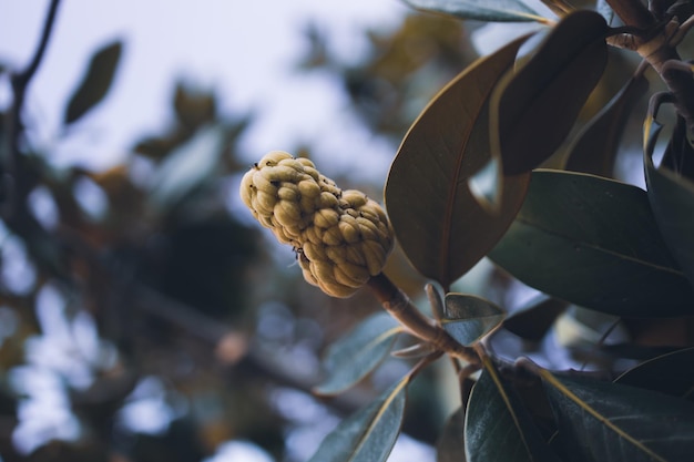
The range from the camera to the spot at pixel (592, 29) is 45.2 cm.
distance from the spot at pixel (592, 29) to the magnolia seed cone located at (319, 222) is roughly 14.8 cm
The straight-line distance between the dark green leaf located at (446, 176) and the spot at pixel (549, 48) is 8.2 cm.
distance from the spot at pixel (624, 274) to the spot at pixel (402, 172) is roughly 11.9 cm
The scene depth at the magnolia seed cone located at (319, 222) is 47.6 cm.
As far as I can tell, the dark green leaf located at (446, 176) is 48.8 cm from the camera.
The spot at pixel (402, 172) is at a depth of 48.8 cm.
